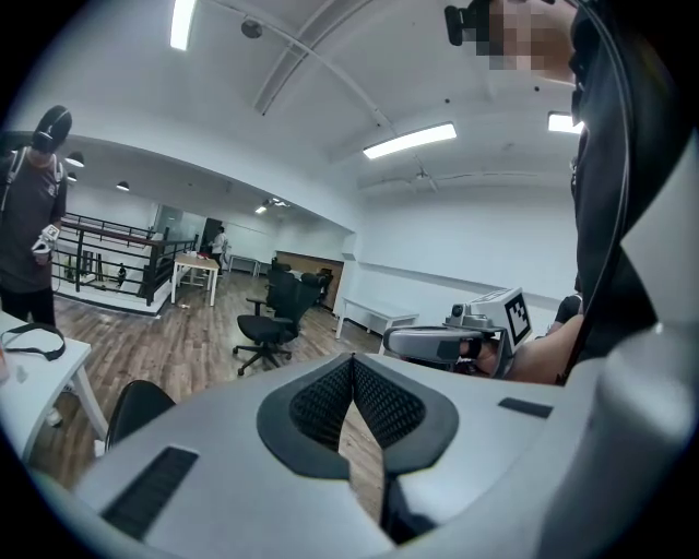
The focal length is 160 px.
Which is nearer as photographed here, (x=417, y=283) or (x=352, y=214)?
(x=417, y=283)

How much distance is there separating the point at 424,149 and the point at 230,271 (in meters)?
6.800

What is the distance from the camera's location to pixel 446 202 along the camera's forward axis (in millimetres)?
2605

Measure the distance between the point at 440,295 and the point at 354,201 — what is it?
2.711 meters

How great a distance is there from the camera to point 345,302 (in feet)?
9.156

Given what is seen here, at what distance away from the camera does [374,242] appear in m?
3.635

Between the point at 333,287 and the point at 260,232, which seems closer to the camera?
the point at 333,287

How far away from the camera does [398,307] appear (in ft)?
9.807

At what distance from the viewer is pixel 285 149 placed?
7.616ft

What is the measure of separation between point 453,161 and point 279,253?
5963 millimetres

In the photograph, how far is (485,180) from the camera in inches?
79.52

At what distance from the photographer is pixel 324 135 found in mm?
2335

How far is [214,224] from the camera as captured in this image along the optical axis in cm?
510.2

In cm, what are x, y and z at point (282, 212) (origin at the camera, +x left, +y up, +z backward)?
(251.4, 236.6, -572.1)

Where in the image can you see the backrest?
(135, 406)

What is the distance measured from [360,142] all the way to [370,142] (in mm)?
179

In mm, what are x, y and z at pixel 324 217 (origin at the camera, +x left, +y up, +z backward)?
(484, 1141, -3148)

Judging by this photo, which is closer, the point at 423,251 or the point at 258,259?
the point at 423,251
